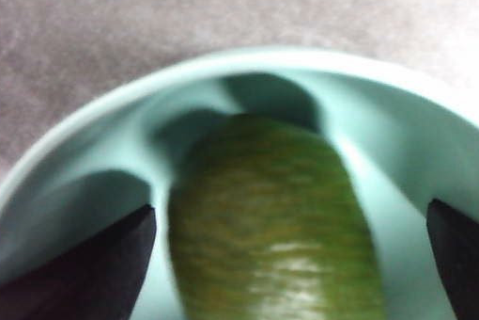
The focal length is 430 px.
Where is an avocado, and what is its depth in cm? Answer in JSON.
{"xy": [272, 239], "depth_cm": 9.3}
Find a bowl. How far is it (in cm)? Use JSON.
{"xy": [99, 120], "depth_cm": 11.8}
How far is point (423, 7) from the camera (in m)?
0.129
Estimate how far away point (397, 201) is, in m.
0.141
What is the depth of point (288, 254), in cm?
9.4
